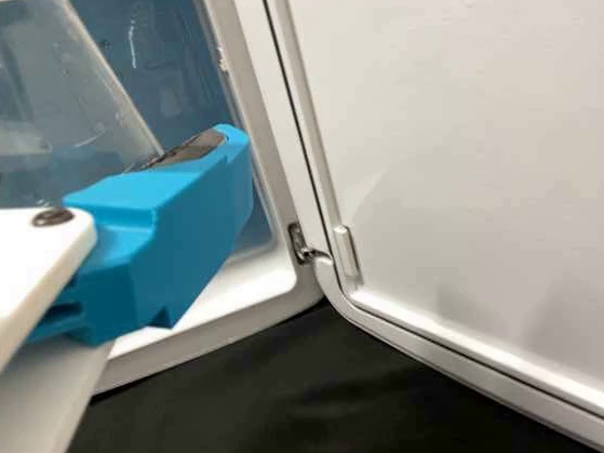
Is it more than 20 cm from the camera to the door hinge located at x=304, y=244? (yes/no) yes
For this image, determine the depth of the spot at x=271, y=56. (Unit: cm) 25.8 cm
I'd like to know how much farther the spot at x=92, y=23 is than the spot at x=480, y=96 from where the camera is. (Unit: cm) 25.0 cm
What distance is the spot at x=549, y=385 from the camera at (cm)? 21.2 cm
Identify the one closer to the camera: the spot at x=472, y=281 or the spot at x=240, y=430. the spot at x=472, y=281
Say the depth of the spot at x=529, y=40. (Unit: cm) 15.7 cm
